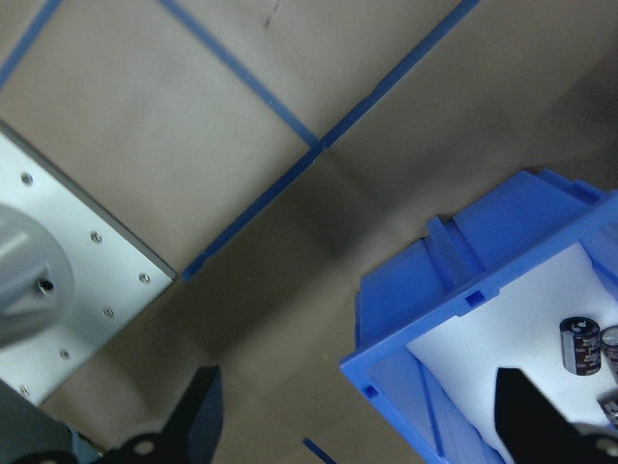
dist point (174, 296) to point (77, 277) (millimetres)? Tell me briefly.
The 3D distance between point (174, 296) and point (77, 277) comes to 94 mm.
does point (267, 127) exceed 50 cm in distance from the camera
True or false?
false
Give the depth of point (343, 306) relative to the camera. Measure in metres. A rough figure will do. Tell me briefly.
Measured from the camera, point (343, 306) is 0.44 m away.
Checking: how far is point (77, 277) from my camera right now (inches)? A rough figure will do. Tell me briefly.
The depth of point (77, 277) is 17 in.
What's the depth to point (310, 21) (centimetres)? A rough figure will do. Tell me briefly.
Point (310, 21) lies at roughly 35 cm from the camera.
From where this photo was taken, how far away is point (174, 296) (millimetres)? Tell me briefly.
Point (174, 296) has a depth from the camera of 450 mm.
